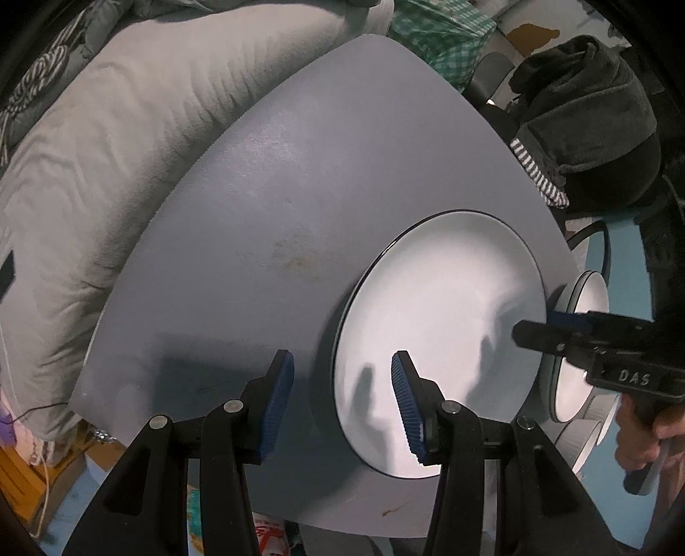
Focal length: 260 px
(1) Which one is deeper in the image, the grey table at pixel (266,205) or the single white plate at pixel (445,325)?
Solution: single white plate
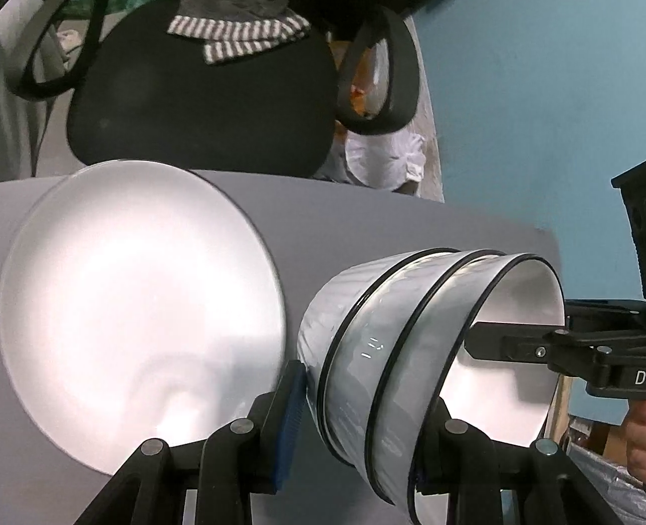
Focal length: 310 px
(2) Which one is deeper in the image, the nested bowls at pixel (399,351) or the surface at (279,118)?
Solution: surface at (279,118)
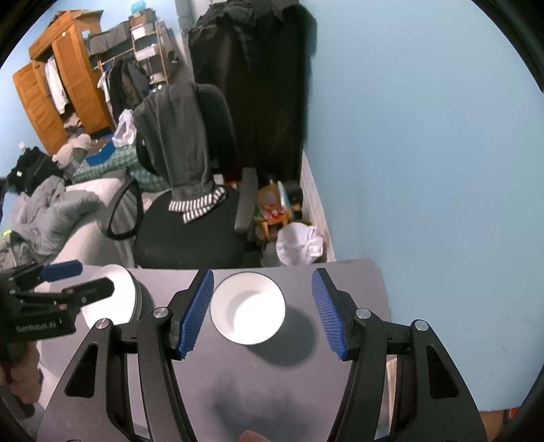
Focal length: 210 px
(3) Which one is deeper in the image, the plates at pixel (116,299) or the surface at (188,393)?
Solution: plates at pixel (116,299)
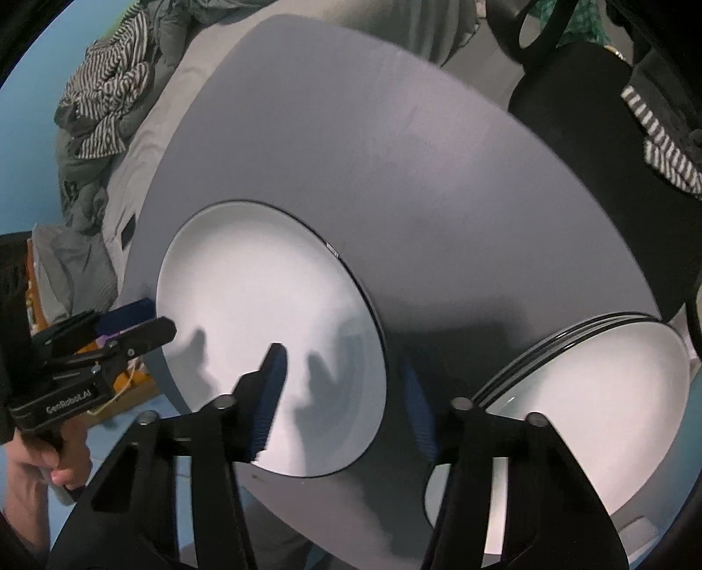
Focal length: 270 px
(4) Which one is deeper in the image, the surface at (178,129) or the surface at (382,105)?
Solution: surface at (178,129)
